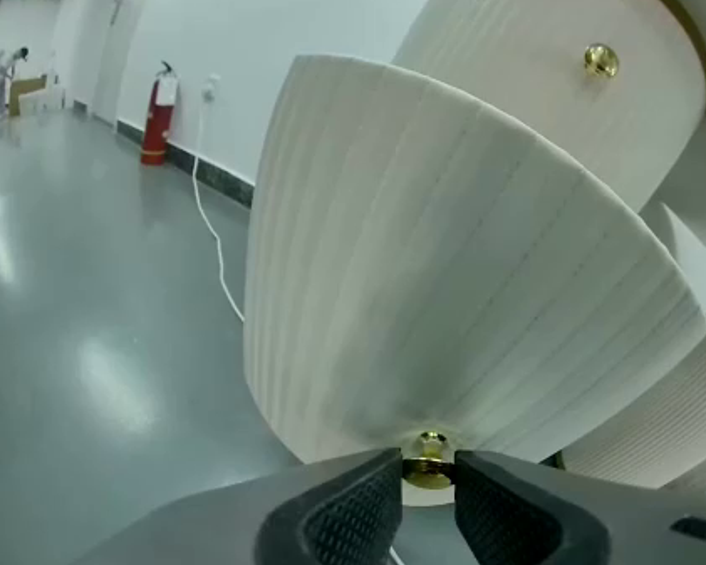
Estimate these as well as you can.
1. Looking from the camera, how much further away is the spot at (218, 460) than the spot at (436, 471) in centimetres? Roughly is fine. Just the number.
27
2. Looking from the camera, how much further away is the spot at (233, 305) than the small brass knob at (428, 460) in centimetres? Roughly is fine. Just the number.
54
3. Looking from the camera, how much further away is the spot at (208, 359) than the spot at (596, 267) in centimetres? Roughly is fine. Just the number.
45
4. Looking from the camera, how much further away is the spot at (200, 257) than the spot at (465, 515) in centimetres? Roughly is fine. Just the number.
68
